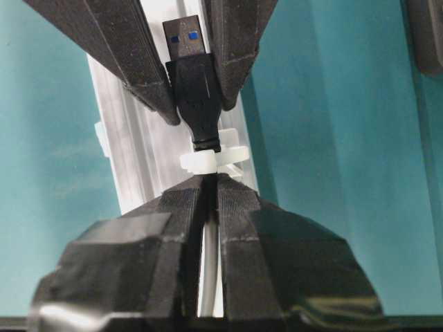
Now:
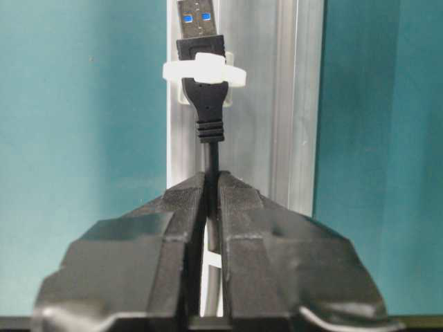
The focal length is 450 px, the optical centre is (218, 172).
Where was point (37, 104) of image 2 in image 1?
out of view
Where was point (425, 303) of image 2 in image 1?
[376, 226]
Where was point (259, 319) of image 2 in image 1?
on the gripper
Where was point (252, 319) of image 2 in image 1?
on the gripper
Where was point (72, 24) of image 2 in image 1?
out of view
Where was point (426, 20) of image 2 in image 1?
out of view
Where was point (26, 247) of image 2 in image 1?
out of view
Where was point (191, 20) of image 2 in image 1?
moved
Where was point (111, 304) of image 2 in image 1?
on the gripper
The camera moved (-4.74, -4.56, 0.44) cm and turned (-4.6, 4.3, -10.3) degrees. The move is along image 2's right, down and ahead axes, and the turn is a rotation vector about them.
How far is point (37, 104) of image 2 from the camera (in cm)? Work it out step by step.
Match in image 1: out of view, so can't triangulate
Estimated depth: about 19.6 cm
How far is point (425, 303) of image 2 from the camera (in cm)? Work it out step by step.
Match in image 1: (376, 226)
Lens distortion: small
Corrected for the turn = (376, 226) rotated by (4.6, -4.3, 10.3) degrees = (329, 213)
Disparity in x = 329 - 425 = -96 px
Pixels from centre = 329 - 218 = 111 px
Depth = (focal length * move right - pixels from centre * move ahead) / disparity = (450 * (-4.74) - 111 * 0.44) / (-96) = (-2133 - 48.84) / (-96) = -2181.84 / (-96) = 22.7 cm
